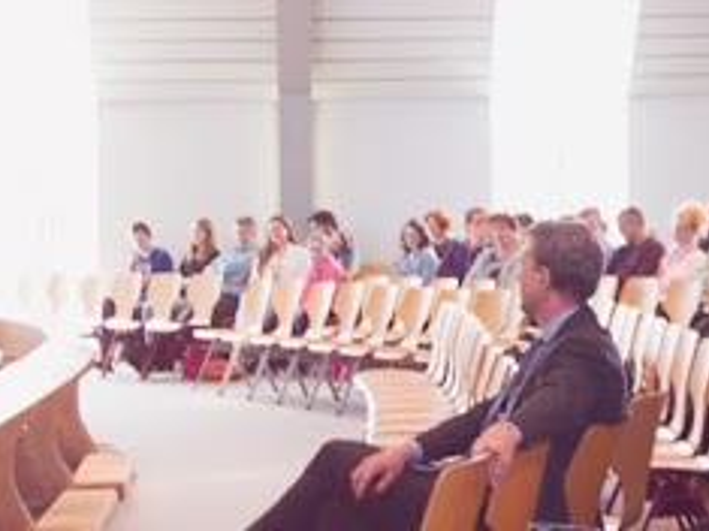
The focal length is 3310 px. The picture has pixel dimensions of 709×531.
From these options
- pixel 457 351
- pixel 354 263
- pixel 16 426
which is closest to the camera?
pixel 16 426

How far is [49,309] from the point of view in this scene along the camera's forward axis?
21138mm

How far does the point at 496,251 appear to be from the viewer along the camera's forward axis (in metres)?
16.4

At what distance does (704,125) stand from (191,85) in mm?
3404

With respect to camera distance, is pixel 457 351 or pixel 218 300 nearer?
pixel 457 351

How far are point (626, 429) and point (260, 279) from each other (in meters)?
11.0

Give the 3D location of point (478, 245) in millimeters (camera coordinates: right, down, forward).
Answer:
(645, -103, 17384)

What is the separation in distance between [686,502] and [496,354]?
1268 mm

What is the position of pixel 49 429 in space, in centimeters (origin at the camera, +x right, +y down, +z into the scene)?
(-87, 48, 976)

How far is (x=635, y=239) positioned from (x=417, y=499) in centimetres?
1016

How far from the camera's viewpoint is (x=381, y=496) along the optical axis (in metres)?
5.81

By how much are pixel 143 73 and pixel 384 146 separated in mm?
1699

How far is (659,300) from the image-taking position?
13.9 m

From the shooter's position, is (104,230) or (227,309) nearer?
(227,309)

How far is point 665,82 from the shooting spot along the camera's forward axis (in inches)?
862

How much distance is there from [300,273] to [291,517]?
40.2 ft

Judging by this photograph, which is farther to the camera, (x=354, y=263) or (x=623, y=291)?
(x=354, y=263)

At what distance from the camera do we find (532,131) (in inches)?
891

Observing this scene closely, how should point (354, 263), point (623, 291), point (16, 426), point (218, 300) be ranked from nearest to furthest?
point (16, 426), point (623, 291), point (218, 300), point (354, 263)

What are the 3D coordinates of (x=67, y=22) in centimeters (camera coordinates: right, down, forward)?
(-183, -156, 2170)

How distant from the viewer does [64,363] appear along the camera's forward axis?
9.74 m

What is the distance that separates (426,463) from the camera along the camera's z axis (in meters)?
5.89

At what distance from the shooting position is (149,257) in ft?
64.7
